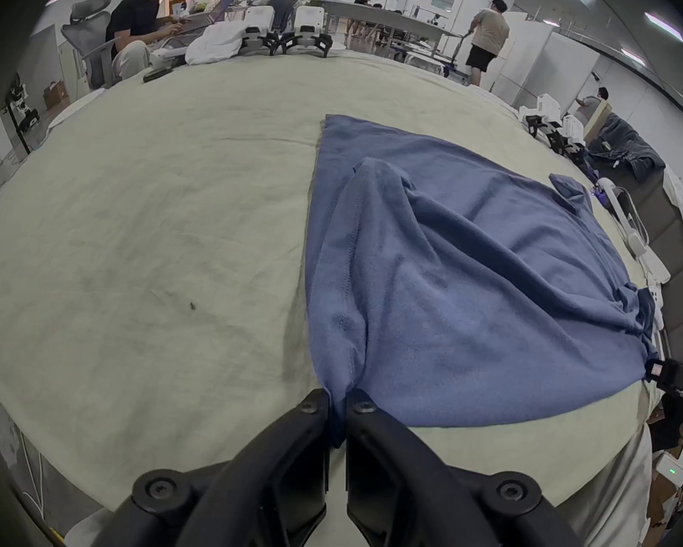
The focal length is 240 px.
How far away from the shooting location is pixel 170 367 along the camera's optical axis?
0.336 feet

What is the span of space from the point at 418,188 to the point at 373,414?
18.9 centimetres

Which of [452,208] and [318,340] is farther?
[452,208]

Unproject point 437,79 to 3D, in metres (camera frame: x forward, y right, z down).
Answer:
(0.622, 0.331, -0.667)

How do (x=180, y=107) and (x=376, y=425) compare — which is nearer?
(x=376, y=425)

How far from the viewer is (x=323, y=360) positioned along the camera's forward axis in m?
0.115

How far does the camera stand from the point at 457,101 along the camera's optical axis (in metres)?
0.492

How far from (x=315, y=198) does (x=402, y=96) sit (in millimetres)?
388

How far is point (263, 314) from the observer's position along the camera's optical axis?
5.07 inches

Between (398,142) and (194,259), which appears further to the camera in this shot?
(398,142)

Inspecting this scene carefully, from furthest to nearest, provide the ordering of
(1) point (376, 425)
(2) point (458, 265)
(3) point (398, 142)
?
1. (3) point (398, 142)
2. (2) point (458, 265)
3. (1) point (376, 425)

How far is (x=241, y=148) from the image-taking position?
0.684ft

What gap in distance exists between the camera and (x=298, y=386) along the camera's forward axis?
4.42 inches

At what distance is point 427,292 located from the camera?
146 mm

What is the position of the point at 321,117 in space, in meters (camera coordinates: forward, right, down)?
(0.267, -0.025, -0.197)

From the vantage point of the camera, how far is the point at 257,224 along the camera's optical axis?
16.1 centimetres

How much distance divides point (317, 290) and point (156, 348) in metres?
0.100

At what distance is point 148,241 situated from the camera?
0.455ft

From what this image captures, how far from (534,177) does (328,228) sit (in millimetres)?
434

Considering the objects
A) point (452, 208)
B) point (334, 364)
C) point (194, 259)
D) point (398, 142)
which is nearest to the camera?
point (334, 364)

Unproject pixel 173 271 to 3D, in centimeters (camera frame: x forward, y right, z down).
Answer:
(13.1, -10.7, -0.2)

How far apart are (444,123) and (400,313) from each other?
382mm

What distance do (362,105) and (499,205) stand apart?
0.801 feet
